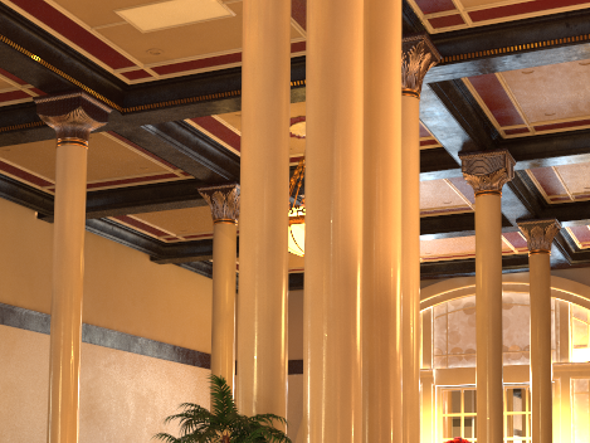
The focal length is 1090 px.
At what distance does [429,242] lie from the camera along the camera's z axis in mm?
21645

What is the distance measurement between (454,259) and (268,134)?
15810 mm

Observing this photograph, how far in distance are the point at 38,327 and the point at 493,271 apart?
7.75m

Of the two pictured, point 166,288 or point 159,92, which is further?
point 166,288

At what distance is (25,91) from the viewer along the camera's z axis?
13432 mm

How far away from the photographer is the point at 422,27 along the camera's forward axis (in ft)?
38.5

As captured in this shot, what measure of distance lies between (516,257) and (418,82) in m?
12.1

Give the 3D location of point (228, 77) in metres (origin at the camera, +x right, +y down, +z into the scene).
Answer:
(-0.78, -1.63, 12.90)

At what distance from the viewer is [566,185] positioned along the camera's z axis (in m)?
17.7

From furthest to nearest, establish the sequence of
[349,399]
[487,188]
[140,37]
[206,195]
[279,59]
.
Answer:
[206,195]
[487,188]
[140,37]
[279,59]
[349,399]

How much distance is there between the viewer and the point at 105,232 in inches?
775

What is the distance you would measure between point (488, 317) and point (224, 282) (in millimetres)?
3981

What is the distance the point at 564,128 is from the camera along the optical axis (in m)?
15.0

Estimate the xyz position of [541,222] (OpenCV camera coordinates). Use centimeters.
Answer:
(414, 3, 1853)

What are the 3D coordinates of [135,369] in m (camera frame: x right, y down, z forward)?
(-3.02, 2.84, 20.81)

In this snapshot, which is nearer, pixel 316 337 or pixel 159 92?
pixel 316 337

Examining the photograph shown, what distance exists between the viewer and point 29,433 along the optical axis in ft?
57.4

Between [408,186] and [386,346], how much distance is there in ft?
13.3

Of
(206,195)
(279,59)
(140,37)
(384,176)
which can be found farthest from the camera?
(206,195)

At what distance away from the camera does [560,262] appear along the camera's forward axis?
72.5 feet

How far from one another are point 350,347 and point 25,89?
27.0ft

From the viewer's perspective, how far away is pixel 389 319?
7.20m

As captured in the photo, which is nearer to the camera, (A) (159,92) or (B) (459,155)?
(A) (159,92)
